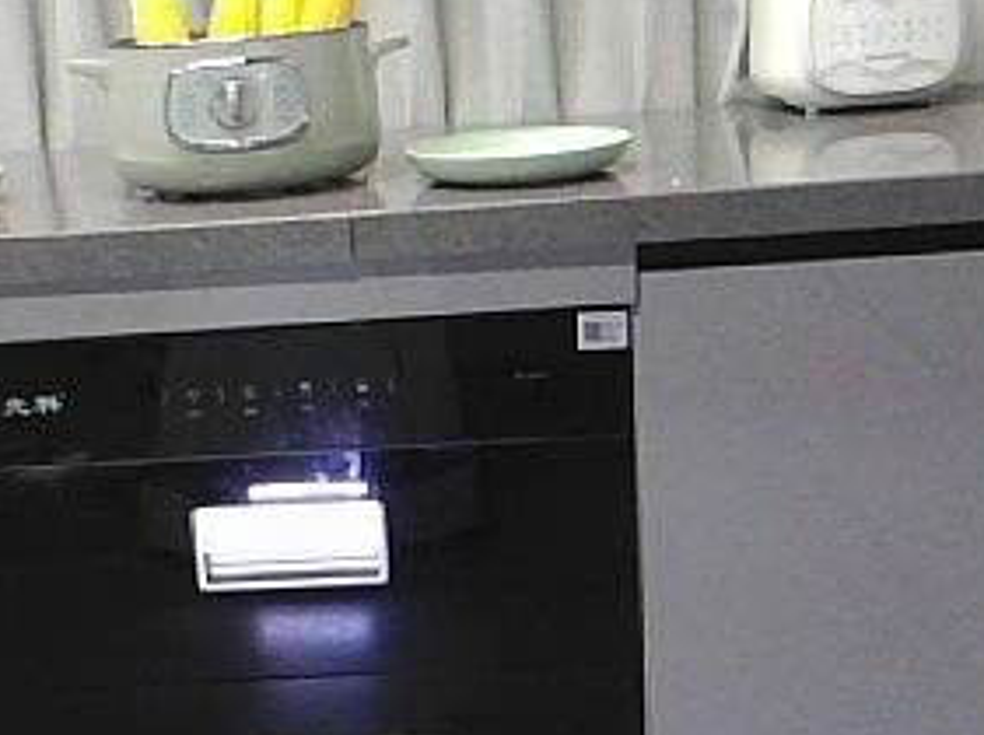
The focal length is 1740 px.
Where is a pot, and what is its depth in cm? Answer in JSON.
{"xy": [257, 113], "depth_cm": 144.1}
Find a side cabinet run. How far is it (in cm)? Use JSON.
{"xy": [933, 474], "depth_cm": 141.7}
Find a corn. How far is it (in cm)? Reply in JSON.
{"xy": [327, 8], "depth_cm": 154.8}
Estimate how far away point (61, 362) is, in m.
1.433
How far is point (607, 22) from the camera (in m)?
1.953
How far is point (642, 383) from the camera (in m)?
1.408
